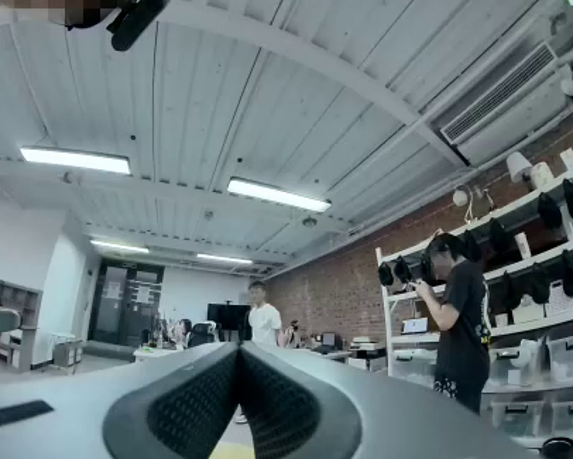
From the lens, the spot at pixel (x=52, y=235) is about 2.36 m away.
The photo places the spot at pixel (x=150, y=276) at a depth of 4.41 m.
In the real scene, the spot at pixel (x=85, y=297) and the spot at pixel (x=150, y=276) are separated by 1.79 m, point to point.
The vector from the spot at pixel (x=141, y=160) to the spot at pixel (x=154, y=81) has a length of 1.09 m.
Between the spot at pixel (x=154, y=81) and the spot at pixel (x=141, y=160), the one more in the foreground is the spot at pixel (x=154, y=81).
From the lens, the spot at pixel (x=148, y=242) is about 3.92 m away.
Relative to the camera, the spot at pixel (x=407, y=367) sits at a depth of 1.74 m.
